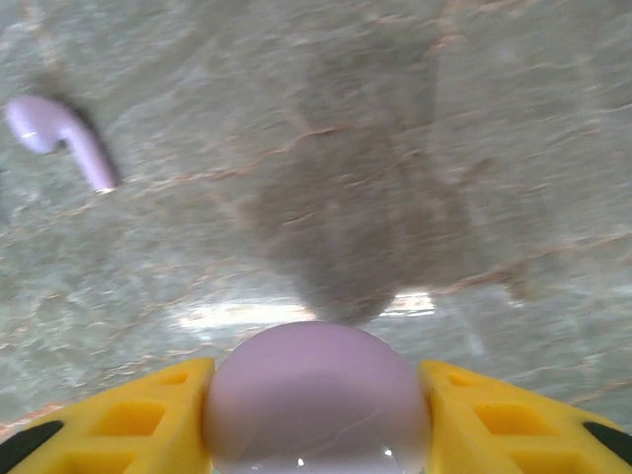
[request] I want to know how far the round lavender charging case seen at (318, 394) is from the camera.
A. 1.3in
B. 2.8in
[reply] B
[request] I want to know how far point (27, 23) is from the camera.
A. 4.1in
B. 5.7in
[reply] A
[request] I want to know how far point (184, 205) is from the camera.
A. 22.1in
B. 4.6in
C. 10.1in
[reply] B
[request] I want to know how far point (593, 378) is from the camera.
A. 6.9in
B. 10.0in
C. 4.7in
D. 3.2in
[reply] C
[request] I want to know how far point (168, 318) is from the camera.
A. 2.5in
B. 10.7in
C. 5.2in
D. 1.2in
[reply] C
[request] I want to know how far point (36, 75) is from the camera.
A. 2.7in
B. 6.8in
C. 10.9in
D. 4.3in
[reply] D
